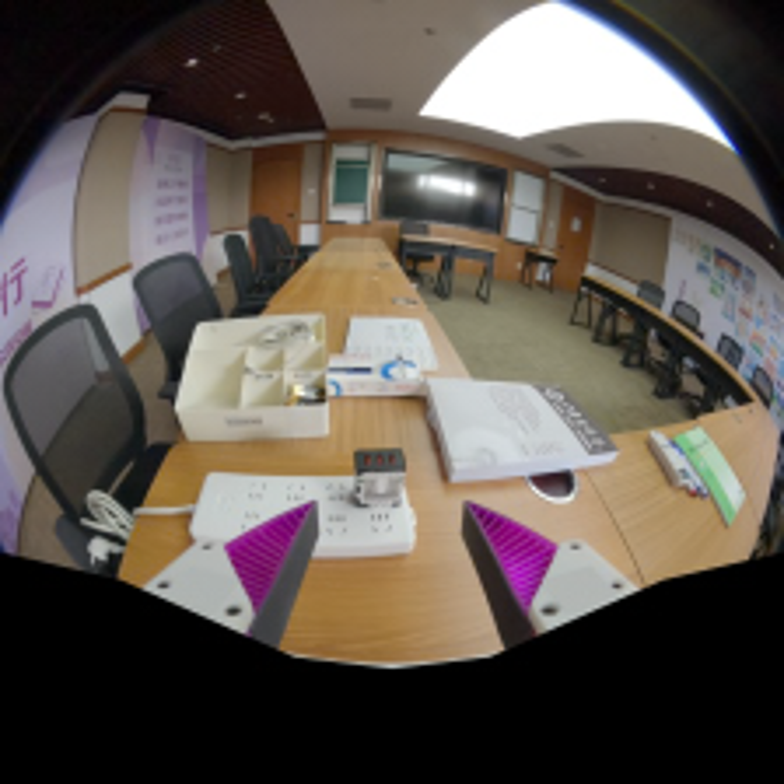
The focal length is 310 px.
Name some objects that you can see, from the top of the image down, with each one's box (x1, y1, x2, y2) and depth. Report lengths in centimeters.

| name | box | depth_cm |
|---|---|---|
| wooden door | [252, 144, 304, 245] | 395.8 |
| large black screen | [382, 150, 508, 231] | 444.3 |
| wooden door | [553, 186, 595, 290] | 481.0 |
| black mesh office chair | [248, 214, 294, 294] | 194.9 |
| black mesh office chair | [399, 220, 438, 280] | 438.9 |
| black mesh office chair | [224, 234, 273, 315] | 134.7 |
| black mesh office chair | [133, 252, 224, 402] | 92.8 |
| white storage box | [175, 315, 329, 441] | 37.2 |
| thick white book | [427, 378, 616, 483] | 40.1 |
| small black cube device | [354, 448, 406, 508] | 25.4 |
| white power strip | [189, 472, 416, 560] | 25.5 |

